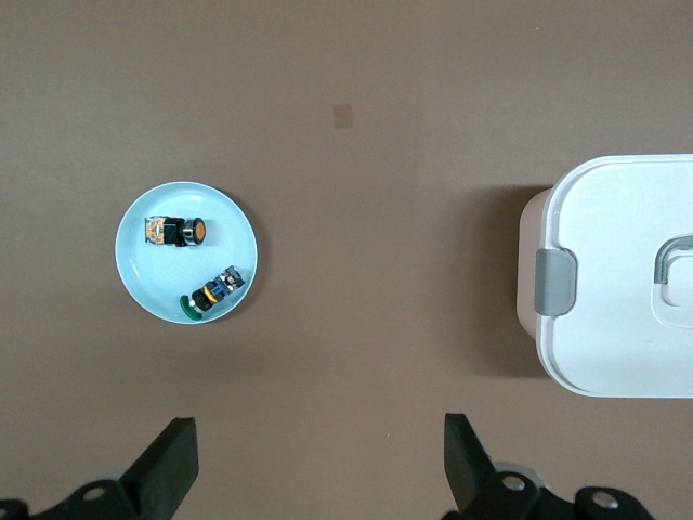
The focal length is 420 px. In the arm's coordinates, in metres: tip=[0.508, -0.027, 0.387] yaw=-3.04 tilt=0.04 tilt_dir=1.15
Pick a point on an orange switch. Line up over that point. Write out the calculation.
Orange switch: at (179, 231)
Spot straight below the gripper: (349, 273)
Gap right in the picture ≈ -0.211 m
Gap up in the picture ≈ 0.062 m
Picture right, in the arm's axes = (cos(yaw), sin(yaw)) = (cos(-3.04), sin(-3.04)) = (-0.995, -0.101)
Picture up, in the arm's axes = (-sin(yaw), cos(yaw)) = (0.101, -0.995)
Move = gap right × picture right + gap up × picture up = -0.211 × (-0.995, -0.101) + 0.062 × (0.101, -0.995) = (0.216, -0.040) m
Target = tip + move = (0.508, -0.027) + (0.216, -0.040) = (0.724, -0.067) m
Length of the move = √(0.216² + (-0.040)²) = 0.220 m
Lined up to begin with (within 0.02 m)? 0.220 ≥ 0.02, so no
